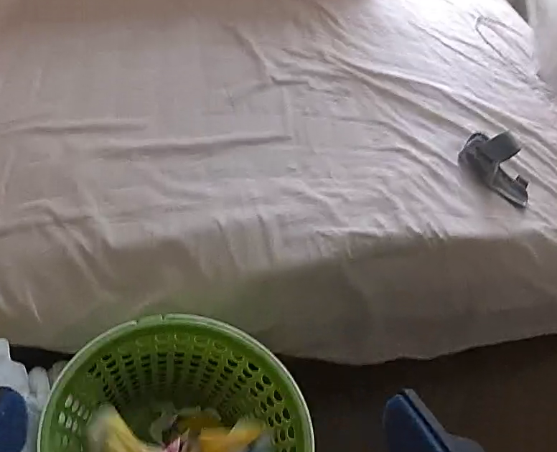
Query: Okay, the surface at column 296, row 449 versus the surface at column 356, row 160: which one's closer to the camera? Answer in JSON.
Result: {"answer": "surface at column 296, row 449"}
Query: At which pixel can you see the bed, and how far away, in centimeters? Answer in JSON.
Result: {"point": [184, 112], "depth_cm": 64}
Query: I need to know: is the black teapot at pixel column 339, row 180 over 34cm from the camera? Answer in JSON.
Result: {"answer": null}
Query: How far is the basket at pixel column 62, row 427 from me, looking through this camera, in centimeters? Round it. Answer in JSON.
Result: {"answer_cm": 38}
